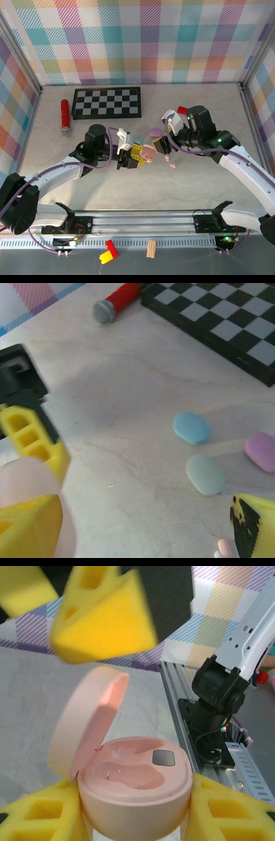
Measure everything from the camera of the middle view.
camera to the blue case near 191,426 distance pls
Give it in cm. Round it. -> 34 centimetres
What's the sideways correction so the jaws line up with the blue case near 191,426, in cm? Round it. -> right: 7 centimetres
